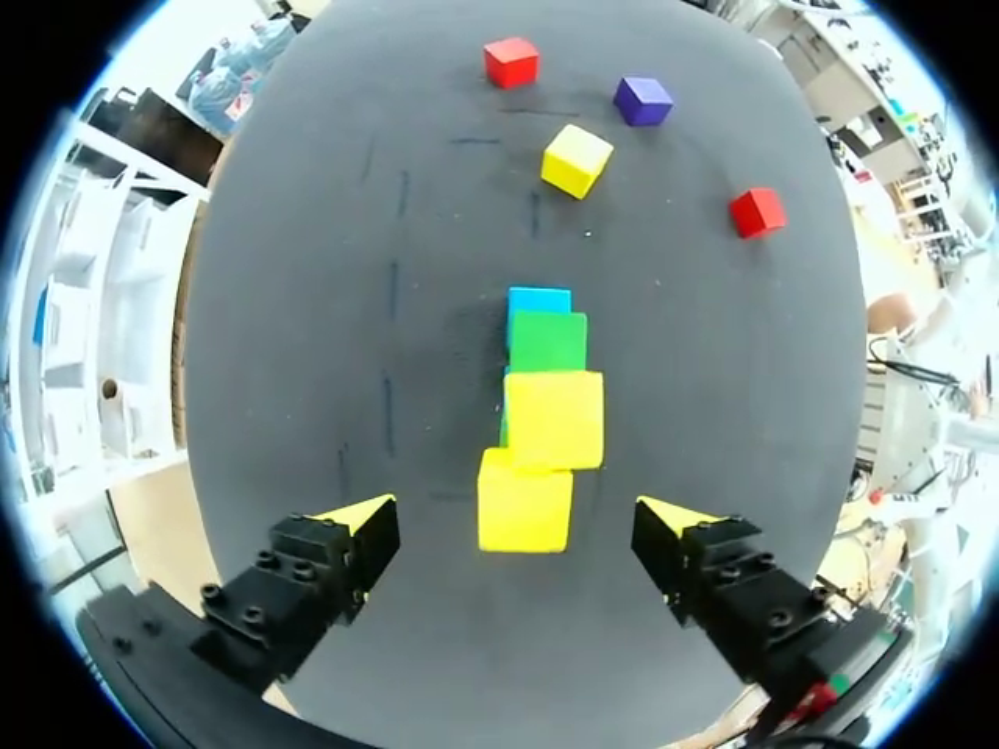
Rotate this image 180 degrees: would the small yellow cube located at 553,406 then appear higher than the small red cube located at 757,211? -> Yes
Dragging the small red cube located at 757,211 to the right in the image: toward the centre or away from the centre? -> Away from the centre
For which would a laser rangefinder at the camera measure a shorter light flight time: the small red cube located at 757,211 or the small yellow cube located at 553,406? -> The small yellow cube
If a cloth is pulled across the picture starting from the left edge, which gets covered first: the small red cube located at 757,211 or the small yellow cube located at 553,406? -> The small yellow cube
